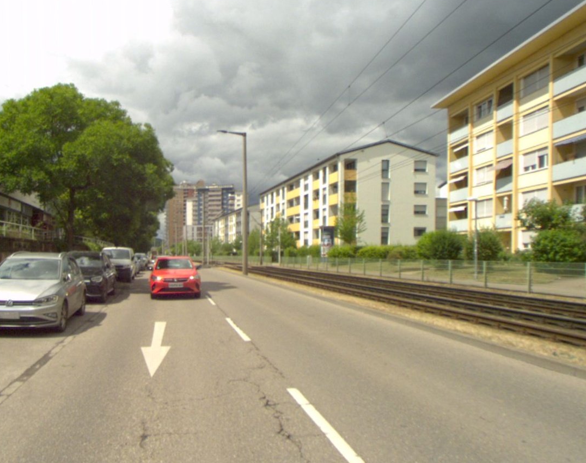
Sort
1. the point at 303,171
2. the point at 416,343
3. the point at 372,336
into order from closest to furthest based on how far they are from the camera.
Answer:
the point at 416,343, the point at 372,336, the point at 303,171

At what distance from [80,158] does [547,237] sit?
73.2ft

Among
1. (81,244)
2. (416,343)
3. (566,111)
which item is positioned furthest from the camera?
(566,111)

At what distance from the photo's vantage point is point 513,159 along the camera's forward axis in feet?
131

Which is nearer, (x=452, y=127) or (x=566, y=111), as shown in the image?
(x=566, y=111)

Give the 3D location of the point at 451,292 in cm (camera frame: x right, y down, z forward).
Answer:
(591, 250, 2167)

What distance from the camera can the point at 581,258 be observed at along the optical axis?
27.4 meters

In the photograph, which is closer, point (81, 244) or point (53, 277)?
point (53, 277)

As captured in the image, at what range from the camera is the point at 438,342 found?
8983 mm

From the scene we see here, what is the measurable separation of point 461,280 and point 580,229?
660cm

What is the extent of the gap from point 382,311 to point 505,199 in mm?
31616

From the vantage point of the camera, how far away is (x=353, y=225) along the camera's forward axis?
56737mm

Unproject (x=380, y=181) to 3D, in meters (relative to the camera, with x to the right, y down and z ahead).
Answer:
(9.48, -5.87, 64.89)

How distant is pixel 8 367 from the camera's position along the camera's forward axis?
21.1 feet

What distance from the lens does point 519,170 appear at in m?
39.3

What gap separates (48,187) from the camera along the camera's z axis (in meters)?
17.1

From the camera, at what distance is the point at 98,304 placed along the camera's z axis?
14734mm

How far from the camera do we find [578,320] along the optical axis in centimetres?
1366

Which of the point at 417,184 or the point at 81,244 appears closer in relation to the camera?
the point at 81,244

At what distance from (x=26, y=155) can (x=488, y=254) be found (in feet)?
76.6

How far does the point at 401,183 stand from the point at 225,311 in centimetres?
5506

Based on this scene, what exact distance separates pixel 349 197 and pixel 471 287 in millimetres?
41020

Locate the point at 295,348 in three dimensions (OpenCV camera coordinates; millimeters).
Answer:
(-57, 1936, 8310)
